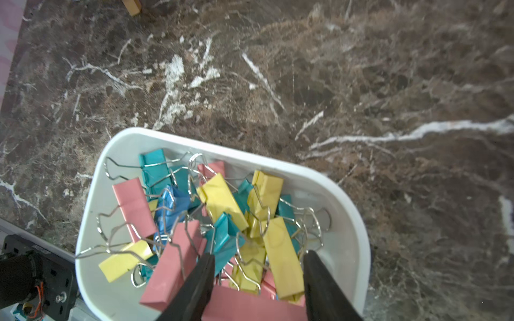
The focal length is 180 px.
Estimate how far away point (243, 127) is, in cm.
20.8
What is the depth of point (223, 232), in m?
0.138
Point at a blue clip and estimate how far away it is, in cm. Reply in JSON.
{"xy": [223, 250], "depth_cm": 13.7}
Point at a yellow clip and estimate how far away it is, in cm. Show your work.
Pixel: (279, 260)
Edges: (269, 262), (296, 255)
Size in pixels = sqrt((296 - 269)**2 + (262 - 255)**2) = 28 px
True size ~ 1.8 cm
Depth = focal length * true size / size in pixels = 180 * 1.8 / 28 = 11.6 cm
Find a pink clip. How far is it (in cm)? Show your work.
Pixel: (129, 193)
Edges: (125, 181), (145, 237)
Size in pixels = sqrt((145 - 125)**2 + (237 - 181)**2) = 59 px
True size ~ 5.0 cm
Depth = focal length * true size / size in pixels = 180 * 5.0 / 59 = 15.3 cm
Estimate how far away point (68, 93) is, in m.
0.324
